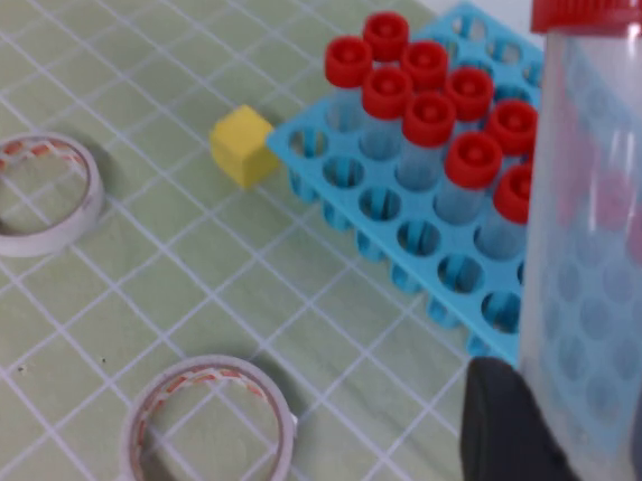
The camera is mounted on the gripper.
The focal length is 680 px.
Would a 50 mm slot accommodate the test tube at (429, 118) widthwise? Yes or no? Answer: yes
Tell me the distance from the viewpoint to the test tube at (429, 118). I need it in mm. Answer: Estimated at 380 mm.
how long is the test tube at (429, 118)
I need it in mm. Answer: Around 58 mm, longest side.
